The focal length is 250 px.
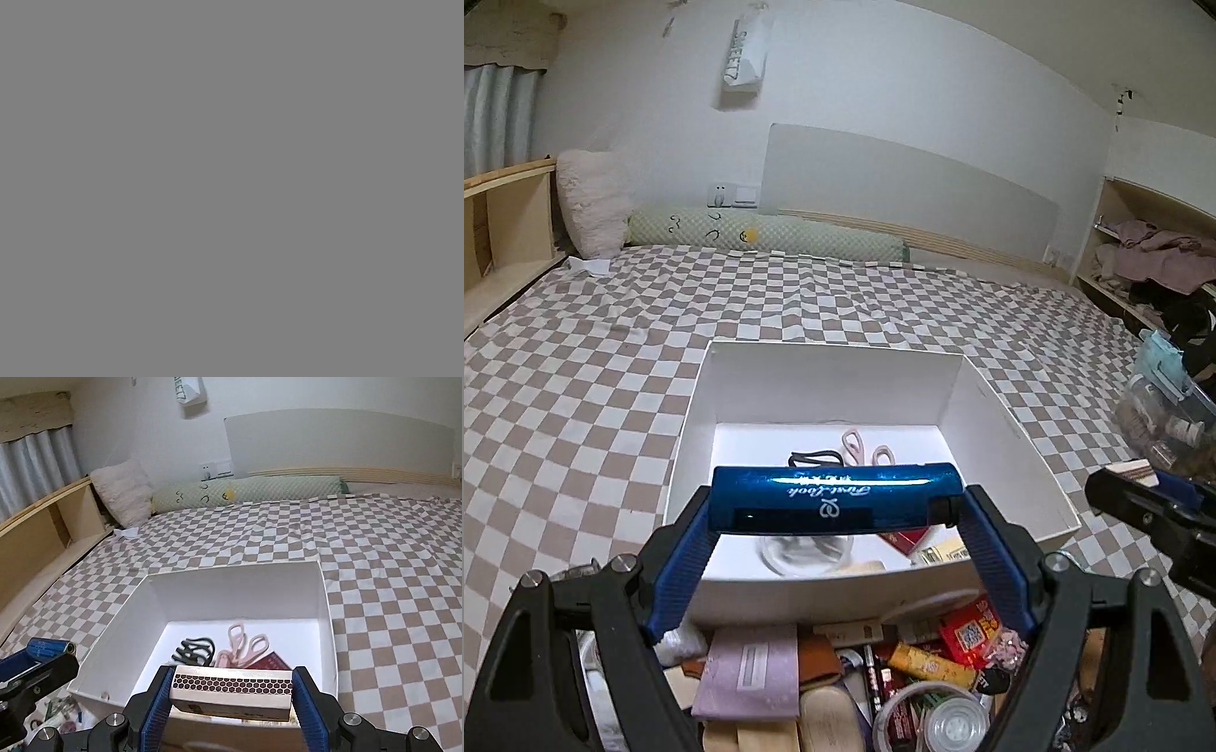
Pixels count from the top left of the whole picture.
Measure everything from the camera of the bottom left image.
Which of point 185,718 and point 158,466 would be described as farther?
point 158,466

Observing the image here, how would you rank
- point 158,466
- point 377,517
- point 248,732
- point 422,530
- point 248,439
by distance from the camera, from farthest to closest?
point 158,466, point 248,439, point 377,517, point 422,530, point 248,732

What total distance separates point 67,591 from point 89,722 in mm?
561

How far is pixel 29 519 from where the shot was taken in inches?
32.89

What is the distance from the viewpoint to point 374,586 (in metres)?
0.45

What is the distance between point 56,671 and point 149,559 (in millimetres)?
655

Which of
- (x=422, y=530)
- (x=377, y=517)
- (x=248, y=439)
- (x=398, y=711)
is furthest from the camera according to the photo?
(x=248, y=439)

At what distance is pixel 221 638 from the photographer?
0.42 m

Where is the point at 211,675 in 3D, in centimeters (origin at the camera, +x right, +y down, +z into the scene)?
(-0.9, 4.8, 10.1)

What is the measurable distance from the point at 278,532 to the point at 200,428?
0.71 metres

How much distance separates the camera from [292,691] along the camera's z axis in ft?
0.31

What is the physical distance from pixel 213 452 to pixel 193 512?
0.34 meters

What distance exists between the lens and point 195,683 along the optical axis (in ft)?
0.33

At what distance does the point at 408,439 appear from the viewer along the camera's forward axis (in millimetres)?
861

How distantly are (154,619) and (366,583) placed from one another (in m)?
0.44

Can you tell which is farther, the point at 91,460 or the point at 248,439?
the point at 91,460

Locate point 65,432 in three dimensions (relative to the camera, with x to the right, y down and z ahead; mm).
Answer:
(-935, -819, 1053)

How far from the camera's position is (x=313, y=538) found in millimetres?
681

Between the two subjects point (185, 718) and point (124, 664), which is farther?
point (124, 664)

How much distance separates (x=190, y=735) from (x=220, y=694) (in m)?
0.15

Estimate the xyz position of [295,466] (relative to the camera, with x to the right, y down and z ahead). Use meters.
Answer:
(0.297, -0.472, 1.088)

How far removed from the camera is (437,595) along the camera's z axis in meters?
0.38

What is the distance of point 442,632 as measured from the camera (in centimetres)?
30.6
